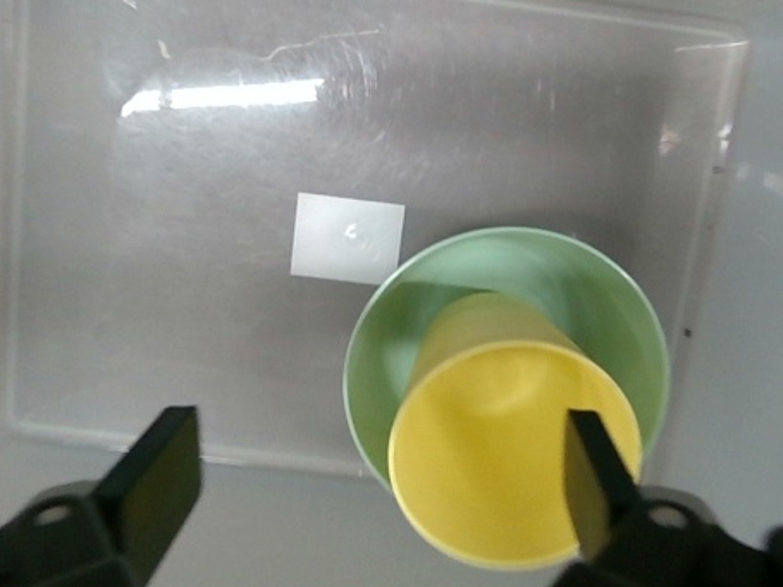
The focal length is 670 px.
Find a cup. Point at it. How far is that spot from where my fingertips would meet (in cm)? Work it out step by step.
Where the fingertips would meet: pixel (381, 454), depth ≈ 16.4 cm
Cup: pixel (496, 379), depth ≈ 28.0 cm
Forward = object depth - fingertip depth = 28.0 - 16.4 = 11.6 cm
Right of the fingertips ≈ 4.1 cm
Down from the fingertips ≈ 1.2 cm
Straight-line distance = √(forward² + right² + down²) = √(11.6² + 4.1² + 1.2²) = 12.4 cm
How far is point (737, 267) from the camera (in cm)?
26.6
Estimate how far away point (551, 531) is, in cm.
21.3
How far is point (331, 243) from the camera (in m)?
0.283
